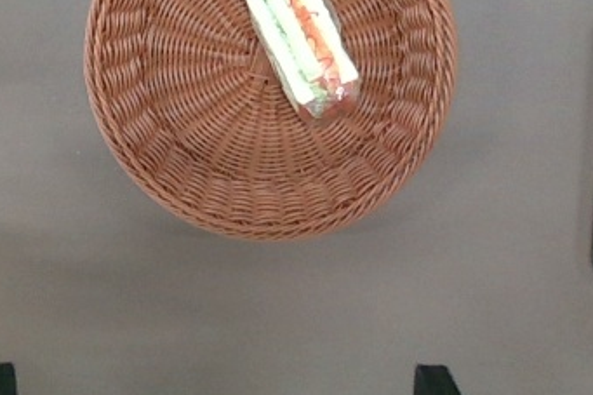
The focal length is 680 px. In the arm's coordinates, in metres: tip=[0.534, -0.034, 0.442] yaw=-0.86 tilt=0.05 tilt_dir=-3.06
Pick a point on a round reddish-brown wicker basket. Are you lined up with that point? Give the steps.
Round reddish-brown wicker basket: at (181, 98)
Where the gripper would land: (269, 115)
Error right in the picture ≈ -0.075 m
Error up in the picture ≈ 0.016 m
Picture right, in the arm's axes = (cos(yaw), sin(yaw)) = (cos(-0.86), sin(-0.86)) = (0.652, -0.758)
Picture up, in the arm's axes = (-sin(yaw), cos(yaw)) = (0.758, 0.652)
Move = error right × picture right + error up × picture up = -0.075 × (0.652, -0.758) + 0.016 × (0.758, 0.652) = (-0.037, 0.067) m
New position = tip + move = (0.534, -0.034) + (-0.037, 0.067) = (0.497, 0.033) m
Length of the move = √((-0.037)² + 0.067²) = 0.077 m
Lined up (within 0.02 m)? 0.077 ≥ 0.02, so no
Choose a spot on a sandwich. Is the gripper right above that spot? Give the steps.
Sandwich: at (299, 28)
Where the gripper would land: (269, 115)
Error right in the picture ≈ 0.025 m
Error up in the picture ≈ 0.075 m
Picture right, in the arm's axes = (cos(yaw), sin(yaw)) = (cos(-0.86), sin(-0.86)) = (0.652, -0.758)
Picture up, in the arm's axes = (-sin(yaw), cos(yaw)) = (0.758, 0.652)
Move = error right × picture right + error up × picture up = 0.025 × (0.652, -0.758) + 0.075 × (0.758, 0.652) = (0.073, 0.030) m
New position = tip + move = (0.534, -0.034) + (0.073, 0.030) = (0.607, -0.004) m
Length of the move = √(0.073² + 0.030²) = 0.079 m
Lined up (within 0.02 m)? 0.079 ≥ 0.02, so no
